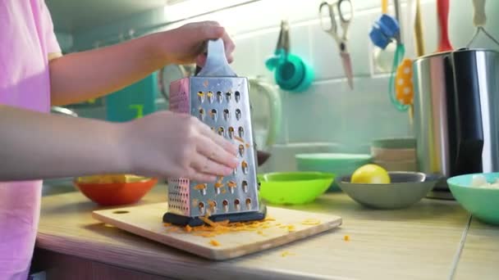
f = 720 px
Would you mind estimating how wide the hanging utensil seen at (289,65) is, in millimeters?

77

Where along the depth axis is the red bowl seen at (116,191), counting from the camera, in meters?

1.441

